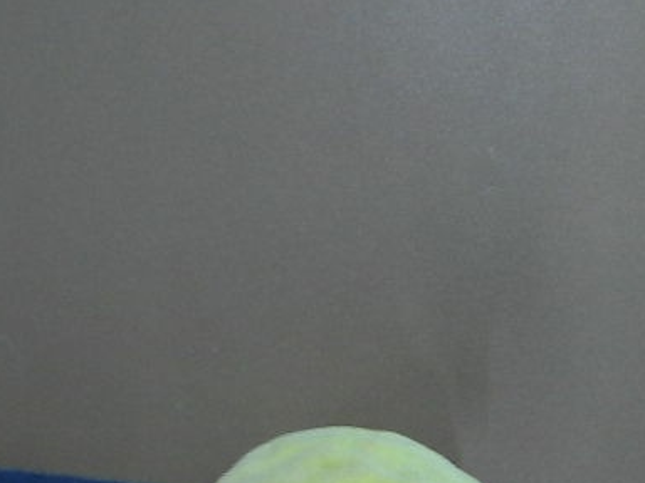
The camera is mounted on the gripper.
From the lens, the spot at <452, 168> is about 21 centimeters away.
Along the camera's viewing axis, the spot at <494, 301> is 20 centimeters out.
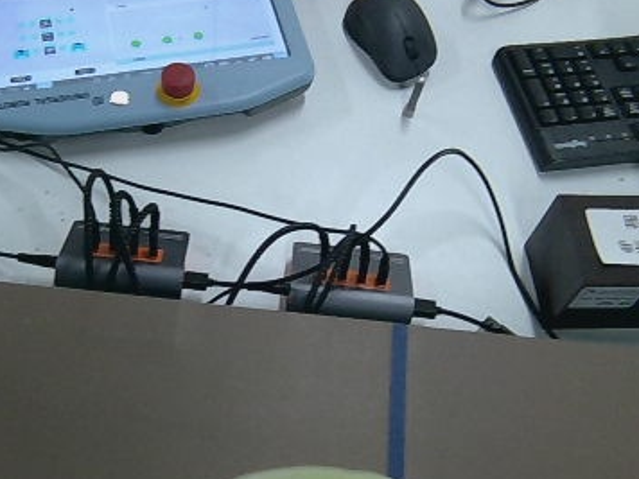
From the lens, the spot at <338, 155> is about 73 centimeters away.
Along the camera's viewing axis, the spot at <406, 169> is 73 centimeters out.
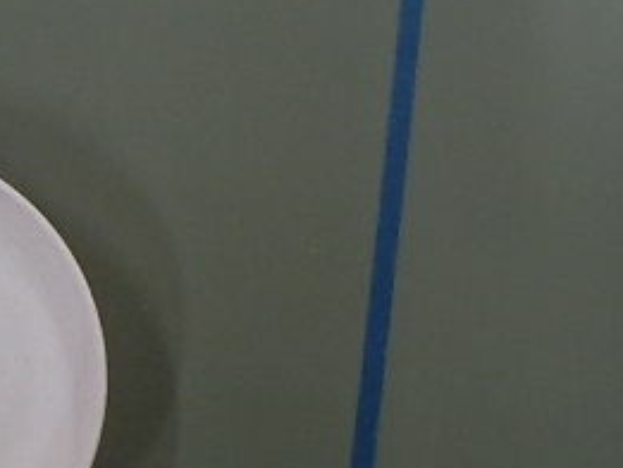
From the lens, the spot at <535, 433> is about 47 centimeters away.
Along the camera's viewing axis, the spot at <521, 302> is 47 centimeters out.
